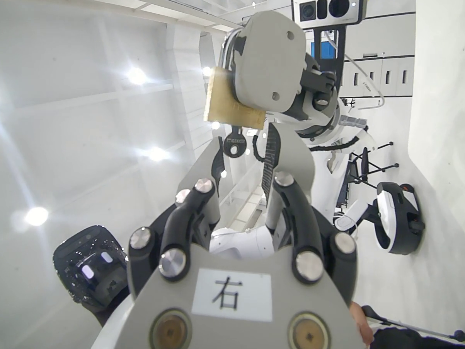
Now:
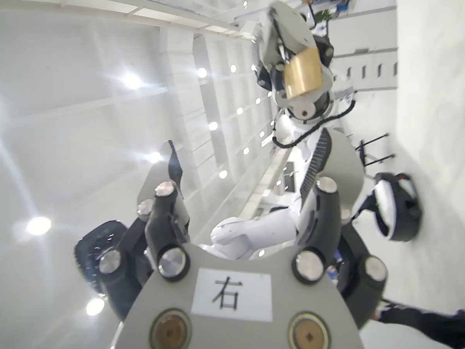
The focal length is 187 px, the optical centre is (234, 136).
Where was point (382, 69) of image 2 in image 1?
[390, 76]
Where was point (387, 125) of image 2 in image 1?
[392, 134]
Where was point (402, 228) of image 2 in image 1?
[403, 240]
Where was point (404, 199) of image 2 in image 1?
[406, 210]
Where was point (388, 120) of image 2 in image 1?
[393, 128]
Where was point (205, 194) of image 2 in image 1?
hidden
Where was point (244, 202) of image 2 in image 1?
[242, 203]
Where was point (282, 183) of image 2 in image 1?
hidden
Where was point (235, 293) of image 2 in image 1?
on the gripper
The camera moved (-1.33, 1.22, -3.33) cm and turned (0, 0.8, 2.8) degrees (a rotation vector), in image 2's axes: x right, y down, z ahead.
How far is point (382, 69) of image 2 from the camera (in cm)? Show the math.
In image 1: (390, 76)
Lens distortion: too large to triangulate
Estimated depth ≈ 173.5 cm
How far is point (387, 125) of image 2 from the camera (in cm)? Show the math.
In image 1: (392, 134)
Lens distortion: too large to triangulate
Estimated depth ≈ 239.0 cm
